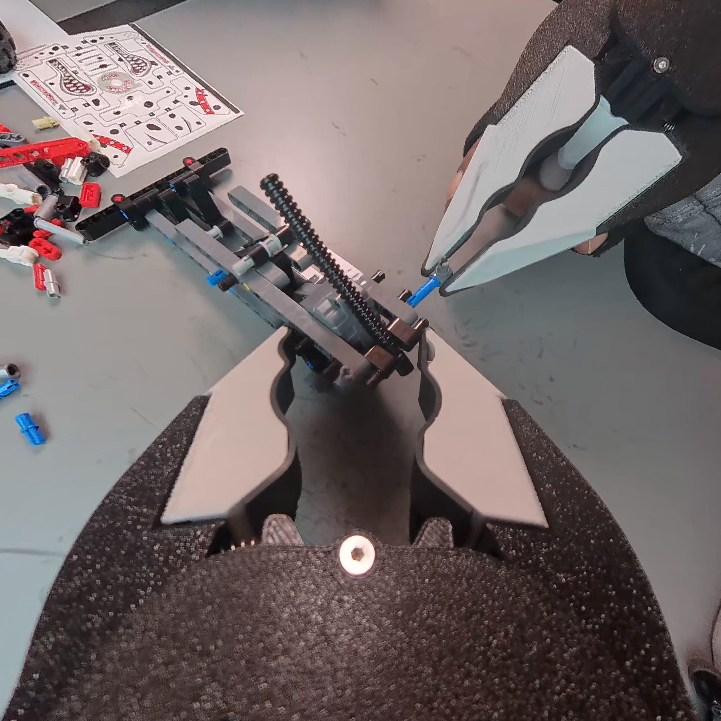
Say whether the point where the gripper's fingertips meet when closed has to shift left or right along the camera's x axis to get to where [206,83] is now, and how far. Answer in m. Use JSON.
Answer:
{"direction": "left", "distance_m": 0.122}

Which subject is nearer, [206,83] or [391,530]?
[391,530]

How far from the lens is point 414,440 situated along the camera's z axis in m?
0.166

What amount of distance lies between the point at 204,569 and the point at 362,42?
41.4 centimetres

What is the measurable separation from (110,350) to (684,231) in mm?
370

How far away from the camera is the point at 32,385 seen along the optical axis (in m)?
0.148

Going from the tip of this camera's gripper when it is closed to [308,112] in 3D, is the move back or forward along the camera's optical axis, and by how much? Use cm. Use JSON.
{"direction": "forward", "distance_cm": 9.2}

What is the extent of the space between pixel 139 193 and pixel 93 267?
0.050m

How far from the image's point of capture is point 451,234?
0.133m

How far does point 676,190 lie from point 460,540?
15.8 cm

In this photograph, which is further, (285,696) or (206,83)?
(206,83)

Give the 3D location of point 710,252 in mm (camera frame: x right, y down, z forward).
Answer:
(245, -75, 212)

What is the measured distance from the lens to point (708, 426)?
0.193 meters

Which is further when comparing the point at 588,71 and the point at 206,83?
the point at 206,83

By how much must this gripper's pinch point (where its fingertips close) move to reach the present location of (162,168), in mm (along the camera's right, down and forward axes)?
(-134, -115, 52)

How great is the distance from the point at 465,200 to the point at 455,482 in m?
0.118

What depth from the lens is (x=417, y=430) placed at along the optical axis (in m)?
0.168

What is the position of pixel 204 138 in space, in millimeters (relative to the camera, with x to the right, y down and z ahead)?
(-114, -161, 220)

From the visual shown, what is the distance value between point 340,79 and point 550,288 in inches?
9.98

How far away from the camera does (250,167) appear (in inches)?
8.53

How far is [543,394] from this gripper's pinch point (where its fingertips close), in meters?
0.123

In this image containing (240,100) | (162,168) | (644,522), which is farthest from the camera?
(240,100)

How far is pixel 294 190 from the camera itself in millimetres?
215

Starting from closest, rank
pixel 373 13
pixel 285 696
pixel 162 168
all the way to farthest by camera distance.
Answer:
1. pixel 285 696
2. pixel 162 168
3. pixel 373 13

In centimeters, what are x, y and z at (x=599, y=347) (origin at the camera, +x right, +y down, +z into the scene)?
(16.1, -0.9, 20.4)

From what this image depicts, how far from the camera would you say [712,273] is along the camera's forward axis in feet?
0.699

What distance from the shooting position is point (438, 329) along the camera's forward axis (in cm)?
19.2
